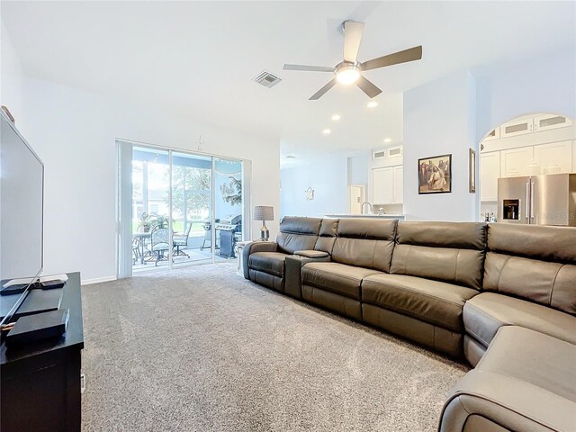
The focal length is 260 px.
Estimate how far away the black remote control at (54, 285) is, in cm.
183.3
